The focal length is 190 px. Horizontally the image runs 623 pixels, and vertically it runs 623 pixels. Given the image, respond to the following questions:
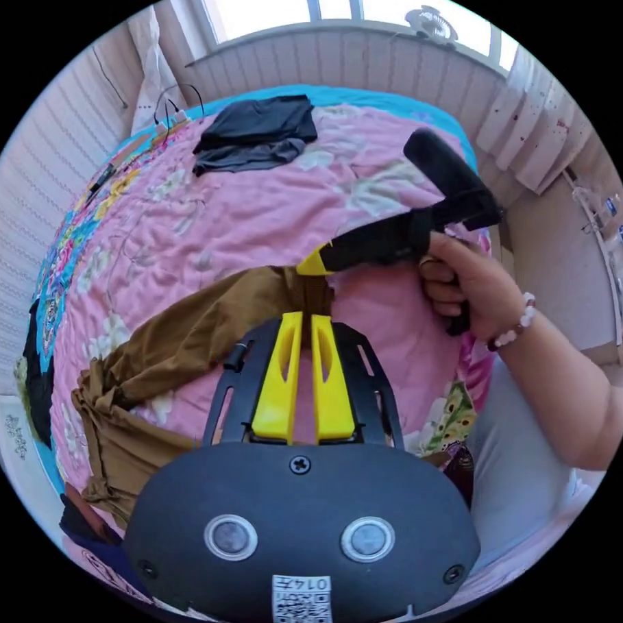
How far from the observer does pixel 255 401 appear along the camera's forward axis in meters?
0.068

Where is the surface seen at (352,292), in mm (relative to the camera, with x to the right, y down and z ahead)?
(42, -19, 192)

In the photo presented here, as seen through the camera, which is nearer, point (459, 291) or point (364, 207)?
point (459, 291)

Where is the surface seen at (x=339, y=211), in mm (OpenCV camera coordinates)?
(36, -126, 224)

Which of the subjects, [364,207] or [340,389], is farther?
[364,207]

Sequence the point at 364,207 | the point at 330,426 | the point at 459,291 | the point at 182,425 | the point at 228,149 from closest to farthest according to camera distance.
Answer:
the point at 330,426 → the point at 459,291 → the point at 182,425 → the point at 364,207 → the point at 228,149

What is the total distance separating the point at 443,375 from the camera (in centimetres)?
17.5

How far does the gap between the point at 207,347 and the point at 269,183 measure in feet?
0.808

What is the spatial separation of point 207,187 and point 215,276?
7.83 inches

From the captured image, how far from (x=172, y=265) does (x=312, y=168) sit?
0.838 feet

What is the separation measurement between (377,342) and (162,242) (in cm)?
34.5

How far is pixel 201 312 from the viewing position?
0.660 feet

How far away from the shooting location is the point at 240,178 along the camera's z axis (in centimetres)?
26.5

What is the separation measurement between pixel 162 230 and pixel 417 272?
388 millimetres

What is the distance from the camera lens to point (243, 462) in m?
0.044

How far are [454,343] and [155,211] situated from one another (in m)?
0.523

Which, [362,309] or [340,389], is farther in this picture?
[362,309]

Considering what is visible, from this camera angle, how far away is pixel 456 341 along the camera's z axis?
18.4 cm

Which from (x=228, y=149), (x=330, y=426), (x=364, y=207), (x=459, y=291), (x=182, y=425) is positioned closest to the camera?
(x=330, y=426)

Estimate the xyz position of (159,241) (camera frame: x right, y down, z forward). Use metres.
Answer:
(-0.251, -0.117, 0.247)

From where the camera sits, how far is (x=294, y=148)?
26.7 cm

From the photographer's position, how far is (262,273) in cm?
19.2

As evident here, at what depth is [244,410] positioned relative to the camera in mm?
64
